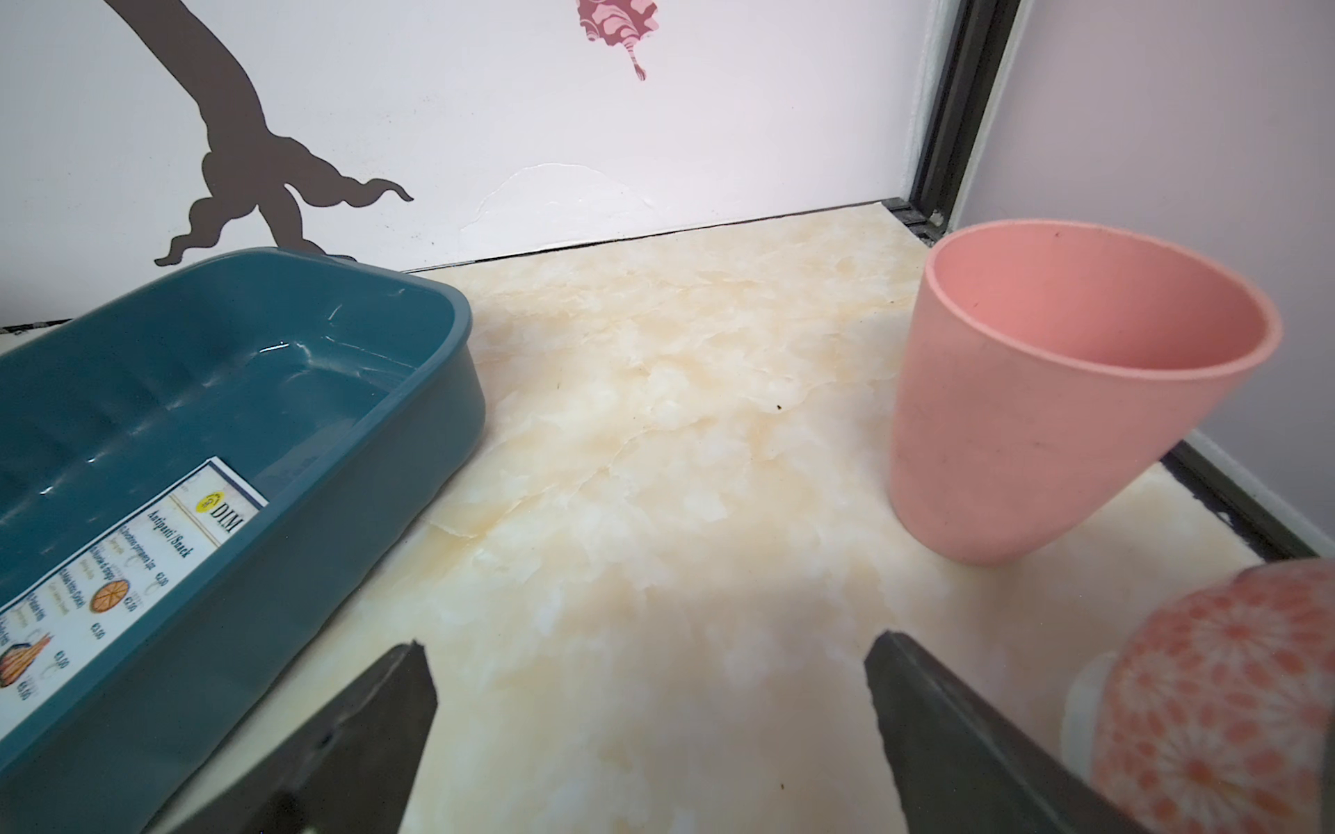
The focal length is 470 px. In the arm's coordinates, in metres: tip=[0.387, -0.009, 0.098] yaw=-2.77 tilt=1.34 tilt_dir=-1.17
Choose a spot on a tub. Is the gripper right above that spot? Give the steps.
Tub: at (326, 461)
Spot straight below the gripper: (684, 795)
Offset right in the picture ≈ -0.124 m
Offset up in the picture ≈ 0.078 m
Picture right, in the arm's axes = (cos(yaw), sin(yaw)) = (cos(-2.77), sin(-2.77)) = (-0.932, -0.363)
Picture up, in the arm's axes = (-sin(yaw), cos(yaw)) = (0.363, -0.932)
Move = offset right × picture right + offset up × picture up = -0.124 × (-0.932, -0.363) + 0.078 × (0.363, -0.932) = (0.144, -0.028) m
New position = tip + move = (0.387, -0.009) + (0.144, -0.028) = (0.531, -0.037) m
Distance to move = √(0.144² + (-0.028)²) = 0.147 m
Lined up (within 0.02 m)? 0.147 ≥ 0.02, so no
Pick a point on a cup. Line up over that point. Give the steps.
Cup: at (1048, 405)
Spot straight below the gripper: (684, 795)
Offset right in the picture ≈ 0.115 m
Offset up in the picture ≈ 0.065 m
Picture right, in the arm's axes = (cos(yaw), sin(yaw)) = (cos(-2.77), sin(-2.77)) = (-0.932, -0.363)
Picture up, in the arm's axes = (-sin(yaw), cos(yaw)) = (0.363, -0.932)
Move = offset right × picture right + offset up × picture up = 0.115 × (-0.932, -0.363) + 0.065 × (0.363, -0.932) = (-0.084, -0.102) m
New position = tip + move = (0.387, -0.009) + (-0.084, -0.102) = (0.303, -0.111) m
Distance to move = √((-0.084)² + (-0.102)²) = 0.132 m
Lined up before moving (within 0.02 m)? 0.132 ≥ 0.02, so no
